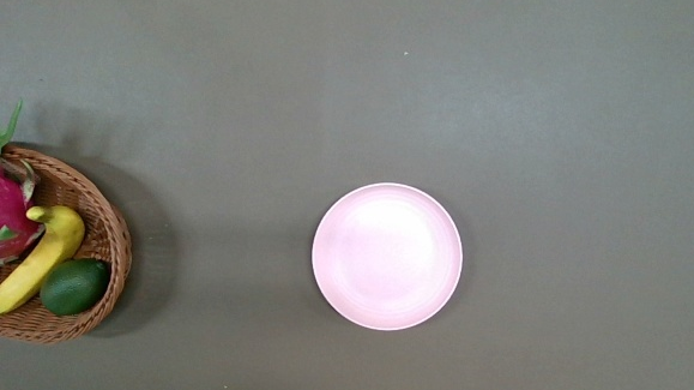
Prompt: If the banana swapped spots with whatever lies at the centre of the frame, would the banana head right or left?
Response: right

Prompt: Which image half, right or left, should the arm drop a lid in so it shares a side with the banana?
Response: left

